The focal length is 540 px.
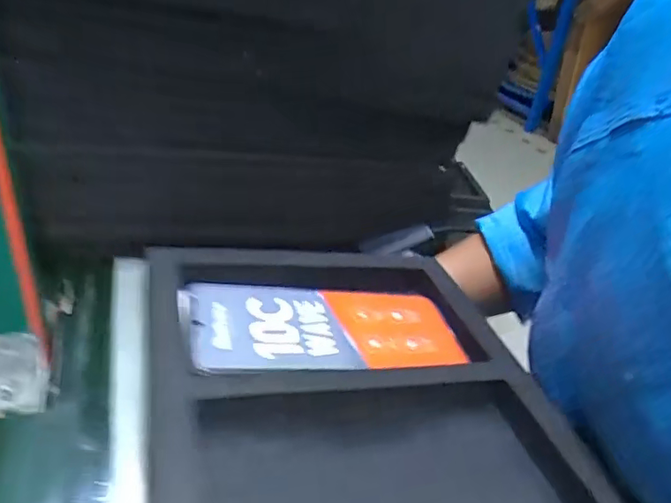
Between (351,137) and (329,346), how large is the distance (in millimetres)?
306

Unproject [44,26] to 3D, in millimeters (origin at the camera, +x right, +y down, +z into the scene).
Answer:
(-237, -183, 441)

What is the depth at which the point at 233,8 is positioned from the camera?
44.5 cm

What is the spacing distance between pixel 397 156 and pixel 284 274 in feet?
0.901

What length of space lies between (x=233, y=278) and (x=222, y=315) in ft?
0.131

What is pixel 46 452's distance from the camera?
370 millimetres

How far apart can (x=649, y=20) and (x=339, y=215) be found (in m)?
0.385

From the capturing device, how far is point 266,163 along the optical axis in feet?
1.760

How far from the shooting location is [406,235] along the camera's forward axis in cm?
49.2

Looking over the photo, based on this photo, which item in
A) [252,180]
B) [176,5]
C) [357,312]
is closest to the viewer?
[357,312]

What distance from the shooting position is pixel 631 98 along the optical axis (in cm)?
25.0

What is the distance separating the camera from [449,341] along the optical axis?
35.3 centimetres

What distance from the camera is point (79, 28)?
440 mm

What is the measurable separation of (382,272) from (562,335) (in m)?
0.140

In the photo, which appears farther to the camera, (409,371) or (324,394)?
(409,371)

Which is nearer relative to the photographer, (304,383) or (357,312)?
(304,383)

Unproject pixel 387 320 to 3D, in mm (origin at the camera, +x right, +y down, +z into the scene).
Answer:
(34, 46, 360)

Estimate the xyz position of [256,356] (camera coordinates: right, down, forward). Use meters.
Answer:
(-0.044, 0.059, 0.303)

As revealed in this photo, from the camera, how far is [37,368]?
416 millimetres

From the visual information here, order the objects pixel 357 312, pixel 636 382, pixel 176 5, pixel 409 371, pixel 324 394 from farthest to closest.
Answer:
pixel 176 5 > pixel 357 312 > pixel 409 371 > pixel 324 394 > pixel 636 382

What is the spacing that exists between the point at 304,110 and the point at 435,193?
194 mm

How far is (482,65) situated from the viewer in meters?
0.623

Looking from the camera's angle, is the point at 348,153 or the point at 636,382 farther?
the point at 348,153
